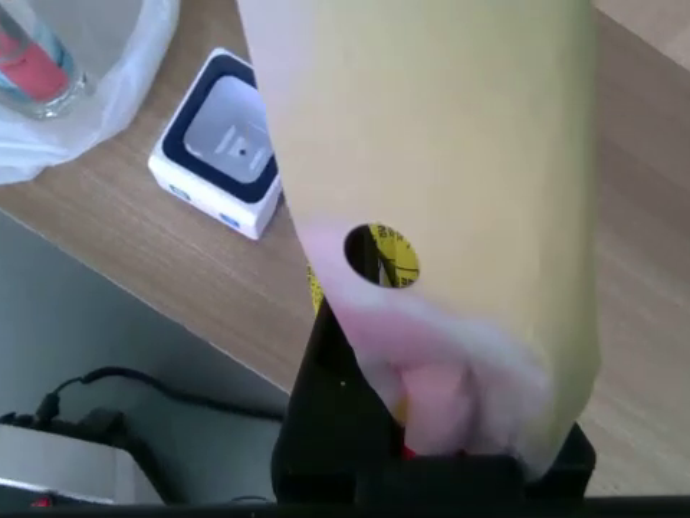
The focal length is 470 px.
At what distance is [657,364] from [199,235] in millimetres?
406

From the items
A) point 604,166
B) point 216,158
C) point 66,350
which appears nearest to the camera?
point 216,158

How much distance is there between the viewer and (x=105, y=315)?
3.321ft

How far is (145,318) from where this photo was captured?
3.353 ft

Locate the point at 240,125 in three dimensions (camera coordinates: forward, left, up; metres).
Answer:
(0.322, 0.072, 0.091)

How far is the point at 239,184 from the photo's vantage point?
31.8cm

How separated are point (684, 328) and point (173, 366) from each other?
922mm

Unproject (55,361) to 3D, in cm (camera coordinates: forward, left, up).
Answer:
(99.4, 61.1, -21.7)

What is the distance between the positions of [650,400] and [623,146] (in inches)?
8.94

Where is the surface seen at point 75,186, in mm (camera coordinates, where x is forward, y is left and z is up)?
(370, 212, 57)

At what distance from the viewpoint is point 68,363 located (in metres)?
0.995

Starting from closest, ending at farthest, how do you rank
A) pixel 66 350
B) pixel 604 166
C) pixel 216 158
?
pixel 216 158 < pixel 604 166 < pixel 66 350

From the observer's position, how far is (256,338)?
14.63 inches

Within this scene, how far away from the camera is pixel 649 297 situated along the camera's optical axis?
1.336 feet

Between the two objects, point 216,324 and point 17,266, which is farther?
point 17,266

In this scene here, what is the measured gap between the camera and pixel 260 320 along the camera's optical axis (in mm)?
373

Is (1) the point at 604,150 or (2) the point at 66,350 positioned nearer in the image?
(1) the point at 604,150

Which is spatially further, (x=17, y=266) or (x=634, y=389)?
(x=17, y=266)

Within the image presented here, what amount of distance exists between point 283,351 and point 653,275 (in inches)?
13.02

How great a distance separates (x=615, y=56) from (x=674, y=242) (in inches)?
7.05

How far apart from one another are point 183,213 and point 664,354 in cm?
42.8

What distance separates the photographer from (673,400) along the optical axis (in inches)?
15.75

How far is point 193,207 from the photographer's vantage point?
373 millimetres
